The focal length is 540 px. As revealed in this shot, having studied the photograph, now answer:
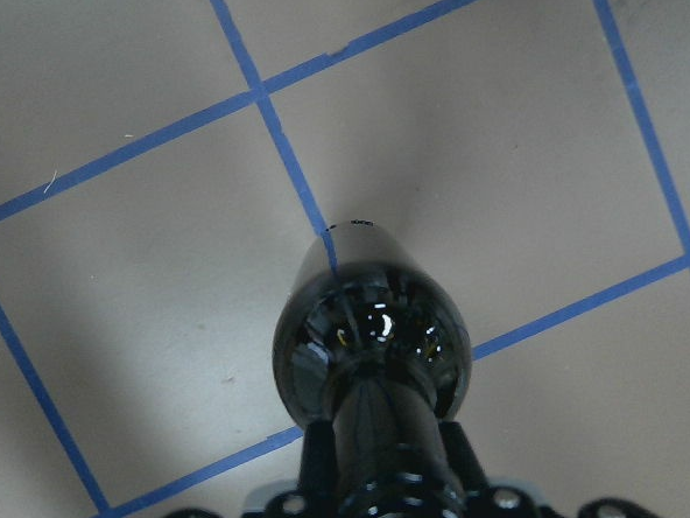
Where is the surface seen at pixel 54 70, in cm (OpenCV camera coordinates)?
(-20.2, -13.1, 37.1)

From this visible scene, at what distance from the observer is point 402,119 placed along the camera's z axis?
38.1 centimetres

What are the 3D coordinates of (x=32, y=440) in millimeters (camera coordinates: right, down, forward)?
(-237, 137, 409)

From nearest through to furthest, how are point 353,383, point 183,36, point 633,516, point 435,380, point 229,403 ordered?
point 633,516 < point 353,383 < point 435,380 < point 183,36 < point 229,403

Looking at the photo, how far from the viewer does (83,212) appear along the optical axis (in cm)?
38.6

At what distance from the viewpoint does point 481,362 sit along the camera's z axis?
1.337 feet

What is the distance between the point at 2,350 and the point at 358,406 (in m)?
0.36

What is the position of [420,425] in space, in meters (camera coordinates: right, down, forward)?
(0.019, 0.041, 0.133)

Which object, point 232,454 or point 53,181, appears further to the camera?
point 232,454

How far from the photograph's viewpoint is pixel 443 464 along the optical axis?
121 millimetres

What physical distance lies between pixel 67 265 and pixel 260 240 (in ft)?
0.46

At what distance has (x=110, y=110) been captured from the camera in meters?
0.38

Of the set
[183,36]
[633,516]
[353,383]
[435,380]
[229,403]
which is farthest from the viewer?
[229,403]

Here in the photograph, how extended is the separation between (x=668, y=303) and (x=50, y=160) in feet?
1.52

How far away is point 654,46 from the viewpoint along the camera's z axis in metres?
0.38

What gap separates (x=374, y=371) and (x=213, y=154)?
264 mm

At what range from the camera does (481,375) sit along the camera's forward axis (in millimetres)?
409

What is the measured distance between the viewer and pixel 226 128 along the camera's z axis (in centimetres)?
38.0

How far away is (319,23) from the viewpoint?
371 millimetres

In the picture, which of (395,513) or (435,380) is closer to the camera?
(395,513)

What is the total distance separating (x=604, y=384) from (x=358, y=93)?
286mm

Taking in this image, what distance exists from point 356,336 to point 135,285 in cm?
26.7

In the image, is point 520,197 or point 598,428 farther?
point 598,428
